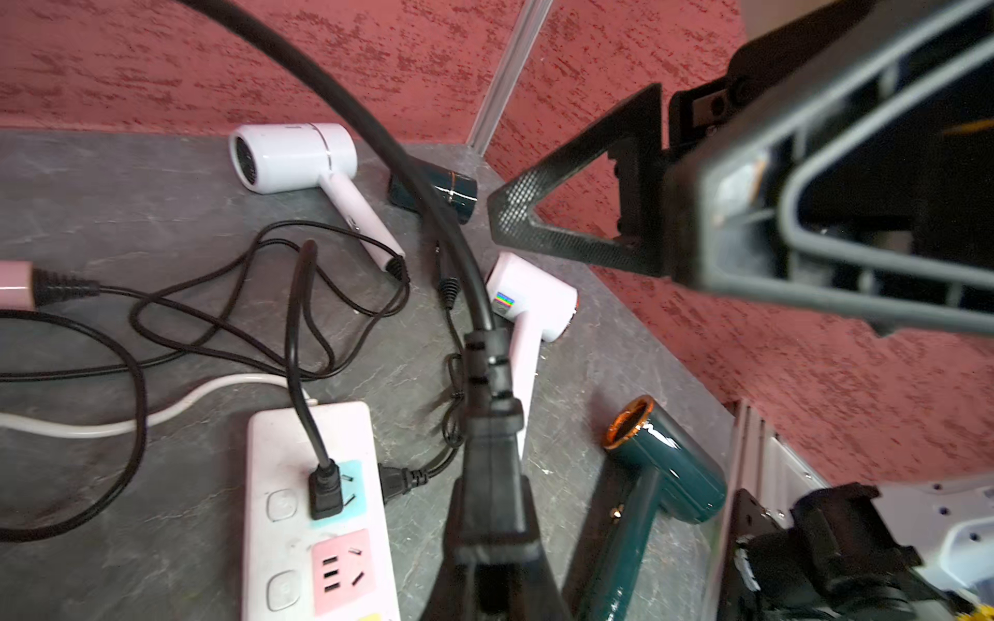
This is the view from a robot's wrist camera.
If a hook dragged the power strip @ [319, 567] horizontally until it reached the nearer side edge of the picture, would it move right or left? left
Dragging the black plug @ [326, 477] to the right in the image: toward the centre or away from the centre? toward the centre
If a plan requires the power strip @ [319, 567] to be right of the gripper in the camera view, is that requirement met? no
